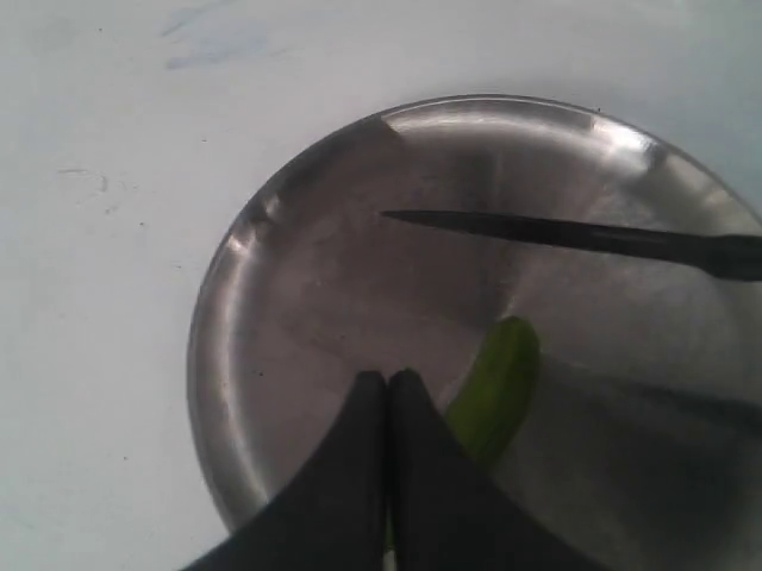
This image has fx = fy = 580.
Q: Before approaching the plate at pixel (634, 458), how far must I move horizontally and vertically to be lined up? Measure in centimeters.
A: 9.5 cm to the right / 7.8 cm down
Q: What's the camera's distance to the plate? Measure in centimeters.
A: approx. 22.4 cm
